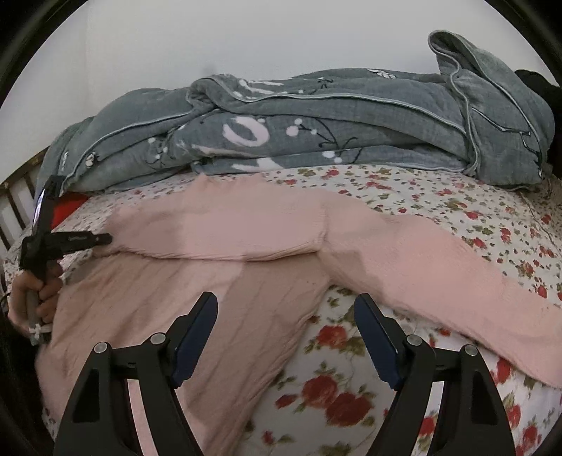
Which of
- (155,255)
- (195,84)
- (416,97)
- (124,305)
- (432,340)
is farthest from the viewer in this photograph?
(195,84)

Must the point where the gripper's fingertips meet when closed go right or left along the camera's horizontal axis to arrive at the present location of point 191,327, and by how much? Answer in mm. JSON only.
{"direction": "left", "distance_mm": 39}

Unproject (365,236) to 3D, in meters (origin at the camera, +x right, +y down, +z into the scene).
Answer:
(0.076, -0.002, 0.196)

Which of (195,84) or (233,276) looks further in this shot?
(195,84)

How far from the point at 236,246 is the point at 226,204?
0.349ft

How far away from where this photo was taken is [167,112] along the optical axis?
0.428 meters

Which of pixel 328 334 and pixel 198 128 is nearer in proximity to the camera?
pixel 328 334

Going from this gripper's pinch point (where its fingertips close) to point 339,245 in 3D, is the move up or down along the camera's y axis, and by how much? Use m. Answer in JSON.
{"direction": "up", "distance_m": 0.031}

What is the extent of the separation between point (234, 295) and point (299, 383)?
0.089m

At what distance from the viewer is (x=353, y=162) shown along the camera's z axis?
36.5 centimetres

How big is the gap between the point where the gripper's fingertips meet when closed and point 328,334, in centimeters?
3.8

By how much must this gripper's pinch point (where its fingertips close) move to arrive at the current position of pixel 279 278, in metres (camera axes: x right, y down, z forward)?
(-0.006, -0.004, 0.047)

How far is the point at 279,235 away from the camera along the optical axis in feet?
0.731

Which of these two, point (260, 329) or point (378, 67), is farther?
point (378, 67)

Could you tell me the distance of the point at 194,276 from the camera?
194 mm

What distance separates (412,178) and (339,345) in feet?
1.020

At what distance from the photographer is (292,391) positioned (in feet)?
0.333

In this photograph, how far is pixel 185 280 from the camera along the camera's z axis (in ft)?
0.625

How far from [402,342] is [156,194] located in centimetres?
52.5

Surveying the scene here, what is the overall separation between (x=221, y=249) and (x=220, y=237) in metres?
0.021

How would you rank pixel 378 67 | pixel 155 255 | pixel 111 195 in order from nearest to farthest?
pixel 155 255, pixel 378 67, pixel 111 195

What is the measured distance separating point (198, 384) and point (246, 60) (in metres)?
0.829

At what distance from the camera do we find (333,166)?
1.197 ft

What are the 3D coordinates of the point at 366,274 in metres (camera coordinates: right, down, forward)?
(0.063, 0.028, 0.159)

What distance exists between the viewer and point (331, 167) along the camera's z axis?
1.195 feet

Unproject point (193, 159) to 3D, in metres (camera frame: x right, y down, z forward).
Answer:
(-0.218, -0.188, 0.456)

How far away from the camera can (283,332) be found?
136 millimetres
